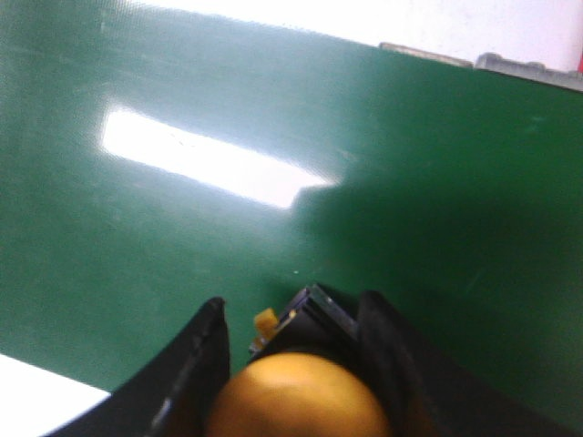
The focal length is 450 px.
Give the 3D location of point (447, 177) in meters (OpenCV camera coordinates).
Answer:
(0.054, -0.011, 0.154)

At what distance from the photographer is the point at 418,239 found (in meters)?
0.155

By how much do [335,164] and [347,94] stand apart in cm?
2.5

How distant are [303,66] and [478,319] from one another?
0.106m

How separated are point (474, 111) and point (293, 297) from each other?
0.088 meters

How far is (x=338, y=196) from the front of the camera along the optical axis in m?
0.159

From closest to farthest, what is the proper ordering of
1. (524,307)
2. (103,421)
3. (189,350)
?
(103,421)
(189,350)
(524,307)

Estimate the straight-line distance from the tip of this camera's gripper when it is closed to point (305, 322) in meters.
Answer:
0.004

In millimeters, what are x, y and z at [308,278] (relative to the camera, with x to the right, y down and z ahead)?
(7, 25, 160)

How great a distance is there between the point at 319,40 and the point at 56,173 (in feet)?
0.359

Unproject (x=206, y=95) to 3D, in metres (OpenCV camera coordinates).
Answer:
(-0.030, -0.041, 0.164)

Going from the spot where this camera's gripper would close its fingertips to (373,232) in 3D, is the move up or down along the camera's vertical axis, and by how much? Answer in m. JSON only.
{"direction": "up", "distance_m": 0.023}

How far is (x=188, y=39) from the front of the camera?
165 millimetres

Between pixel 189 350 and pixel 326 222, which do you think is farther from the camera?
pixel 326 222

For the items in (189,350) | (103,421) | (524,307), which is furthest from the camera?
(524,307)

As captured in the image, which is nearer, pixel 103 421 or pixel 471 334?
pixel 103 421

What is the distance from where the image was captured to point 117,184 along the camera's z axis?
0.553ft

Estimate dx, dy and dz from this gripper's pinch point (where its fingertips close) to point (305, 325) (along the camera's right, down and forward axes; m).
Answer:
(0.002, 0.000, 0.004)

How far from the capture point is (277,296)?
16.2cm

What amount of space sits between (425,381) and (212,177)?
0.363 ft

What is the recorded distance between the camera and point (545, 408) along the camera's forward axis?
15.1 cm

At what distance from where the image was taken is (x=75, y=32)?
0.170 m

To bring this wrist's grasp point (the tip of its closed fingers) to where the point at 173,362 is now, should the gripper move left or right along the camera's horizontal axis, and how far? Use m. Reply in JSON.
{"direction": "left", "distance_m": 0.024}

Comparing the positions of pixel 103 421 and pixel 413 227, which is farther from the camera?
pixel 413 227

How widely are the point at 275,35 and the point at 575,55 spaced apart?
15.0 cm

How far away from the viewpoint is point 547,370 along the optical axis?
0.494 ft

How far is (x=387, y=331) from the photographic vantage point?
0.091 meters
